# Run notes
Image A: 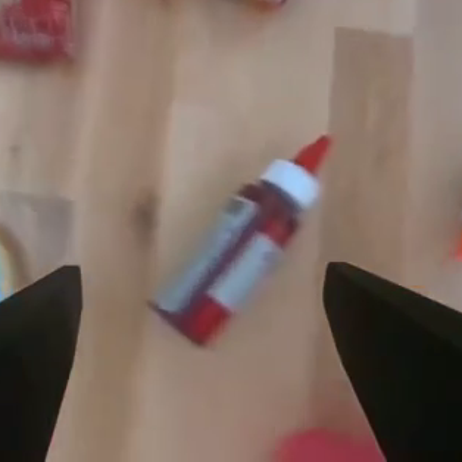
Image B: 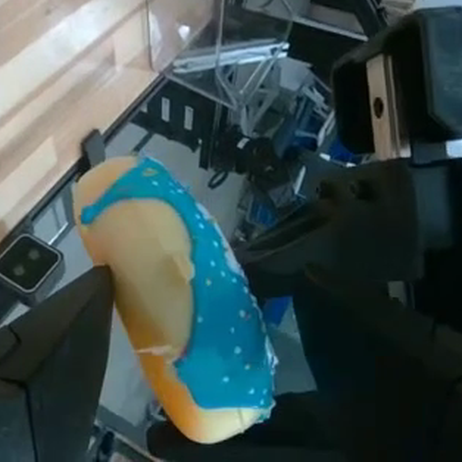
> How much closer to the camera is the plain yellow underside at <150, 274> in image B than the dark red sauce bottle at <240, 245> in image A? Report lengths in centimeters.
11.1 cm
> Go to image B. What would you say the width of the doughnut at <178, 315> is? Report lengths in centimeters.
3.1 cm
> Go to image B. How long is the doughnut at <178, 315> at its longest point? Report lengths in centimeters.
7.4 cm
